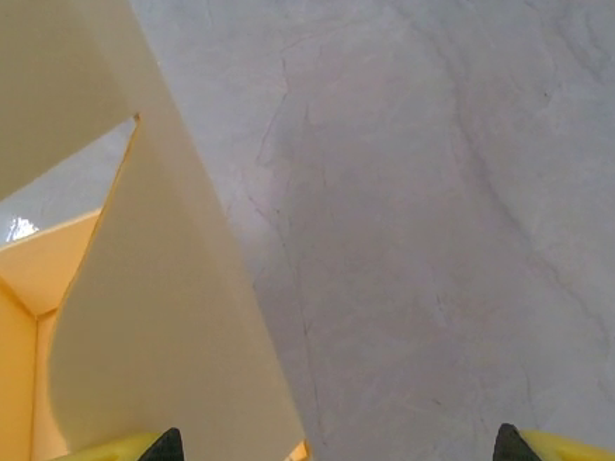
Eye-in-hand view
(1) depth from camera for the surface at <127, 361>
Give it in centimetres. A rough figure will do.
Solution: ~10 cm.
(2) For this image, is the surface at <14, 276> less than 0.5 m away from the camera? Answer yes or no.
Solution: Yes.
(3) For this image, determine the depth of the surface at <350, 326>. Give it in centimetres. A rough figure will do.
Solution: ~31 cm.
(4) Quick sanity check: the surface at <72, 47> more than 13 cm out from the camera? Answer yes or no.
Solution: No.
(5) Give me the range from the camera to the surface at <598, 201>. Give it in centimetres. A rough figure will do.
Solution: ~36 cm.
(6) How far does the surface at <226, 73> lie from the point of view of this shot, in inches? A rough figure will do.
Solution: ~15 in.
